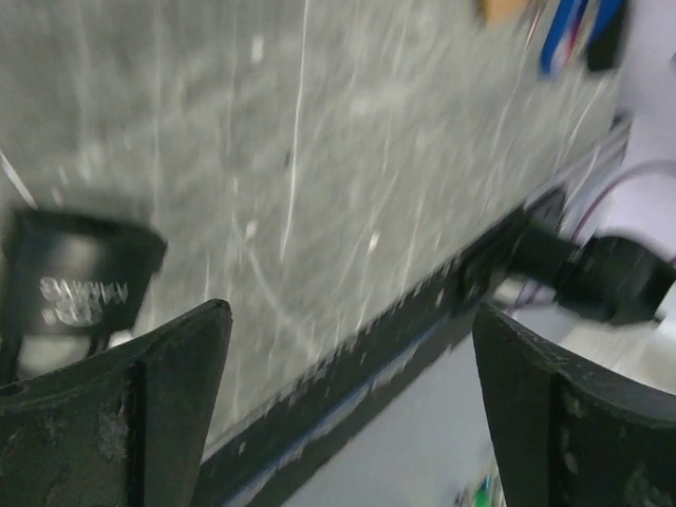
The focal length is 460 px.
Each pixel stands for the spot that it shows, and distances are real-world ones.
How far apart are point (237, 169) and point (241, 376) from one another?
140mm

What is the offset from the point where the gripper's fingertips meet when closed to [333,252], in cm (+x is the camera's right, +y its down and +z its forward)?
(-0.7, -1.9, 16.8)

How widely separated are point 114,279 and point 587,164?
565 mm

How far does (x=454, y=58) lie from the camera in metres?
0.32

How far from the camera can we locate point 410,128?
1.050 feet

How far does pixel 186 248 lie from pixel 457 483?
2.131 feet

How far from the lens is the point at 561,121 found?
18.52 inches

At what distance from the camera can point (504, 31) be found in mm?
348

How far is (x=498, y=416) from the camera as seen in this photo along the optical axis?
4.56 inches

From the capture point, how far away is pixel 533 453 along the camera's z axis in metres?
0.09

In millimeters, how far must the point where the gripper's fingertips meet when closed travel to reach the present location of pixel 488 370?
47

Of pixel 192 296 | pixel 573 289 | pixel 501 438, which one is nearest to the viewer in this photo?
pixel 501 438

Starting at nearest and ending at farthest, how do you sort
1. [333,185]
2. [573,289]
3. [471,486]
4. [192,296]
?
1. [192,296]
2. [333,185]
3. [573,289]
4. [471,486]

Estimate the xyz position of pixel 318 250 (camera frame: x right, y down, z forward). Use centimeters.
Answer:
(-1.2, -0.2, 30.7)

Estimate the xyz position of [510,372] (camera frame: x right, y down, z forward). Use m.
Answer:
(0.041, 0.028, 0.105)

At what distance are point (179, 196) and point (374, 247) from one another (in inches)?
6.19

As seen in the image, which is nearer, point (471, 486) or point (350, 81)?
point (350, 81)

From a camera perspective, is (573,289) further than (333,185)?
Yes

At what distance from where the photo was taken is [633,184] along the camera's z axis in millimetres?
649

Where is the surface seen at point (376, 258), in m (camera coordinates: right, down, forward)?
(0.030, 0.004, 0.352)

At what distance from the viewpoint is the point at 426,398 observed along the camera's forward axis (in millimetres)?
502

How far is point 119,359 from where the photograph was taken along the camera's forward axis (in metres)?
0.10

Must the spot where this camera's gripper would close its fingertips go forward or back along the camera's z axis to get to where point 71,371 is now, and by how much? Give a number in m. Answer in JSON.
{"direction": "back", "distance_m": 0.058}

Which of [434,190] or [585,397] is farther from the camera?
[434,190]

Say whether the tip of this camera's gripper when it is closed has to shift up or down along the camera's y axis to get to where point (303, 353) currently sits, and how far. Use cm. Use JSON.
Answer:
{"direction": "down", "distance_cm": 5.5}

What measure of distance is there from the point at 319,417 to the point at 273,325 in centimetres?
12.0

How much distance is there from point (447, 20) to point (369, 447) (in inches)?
15.25
